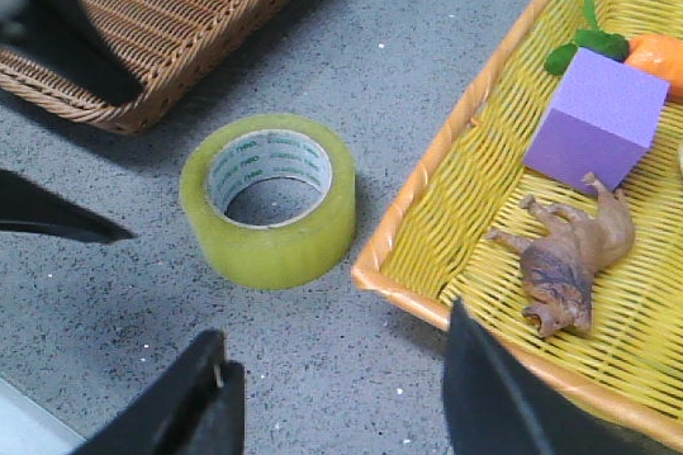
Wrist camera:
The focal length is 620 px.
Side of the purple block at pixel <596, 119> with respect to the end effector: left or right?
Right.
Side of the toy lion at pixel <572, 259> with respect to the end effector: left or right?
Right.
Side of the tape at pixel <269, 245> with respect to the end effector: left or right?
Left.
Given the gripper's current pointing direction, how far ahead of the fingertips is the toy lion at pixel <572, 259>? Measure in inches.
8.5in.
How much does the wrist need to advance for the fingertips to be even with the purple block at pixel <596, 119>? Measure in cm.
27.0cm.
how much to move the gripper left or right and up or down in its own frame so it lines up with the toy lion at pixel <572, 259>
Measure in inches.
5.2in to the right / 3.2in down.
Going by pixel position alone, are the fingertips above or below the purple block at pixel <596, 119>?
Below.
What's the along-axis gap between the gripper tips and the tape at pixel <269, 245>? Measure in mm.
232mm.
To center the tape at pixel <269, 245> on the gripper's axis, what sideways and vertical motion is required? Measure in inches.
1.5in to the left / 3.2in down.
